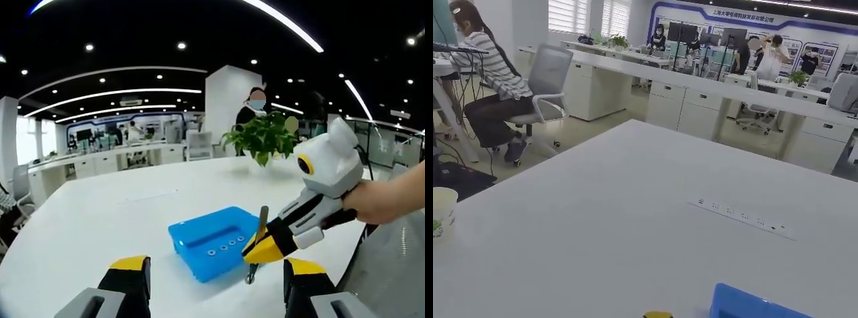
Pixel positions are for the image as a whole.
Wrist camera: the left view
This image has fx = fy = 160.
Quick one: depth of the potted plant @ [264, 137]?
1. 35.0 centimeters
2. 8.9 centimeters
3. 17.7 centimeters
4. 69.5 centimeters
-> 4. 69.5 centimeters
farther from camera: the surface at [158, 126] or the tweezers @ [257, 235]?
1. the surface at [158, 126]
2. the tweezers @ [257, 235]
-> 1. the surface at [158, 126]
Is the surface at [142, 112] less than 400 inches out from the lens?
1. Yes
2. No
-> 1. Yes
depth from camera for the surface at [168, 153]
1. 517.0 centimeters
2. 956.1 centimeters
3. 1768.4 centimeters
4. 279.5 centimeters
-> 4. 279.5 centimeters
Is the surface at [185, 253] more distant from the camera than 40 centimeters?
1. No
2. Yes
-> 1. No
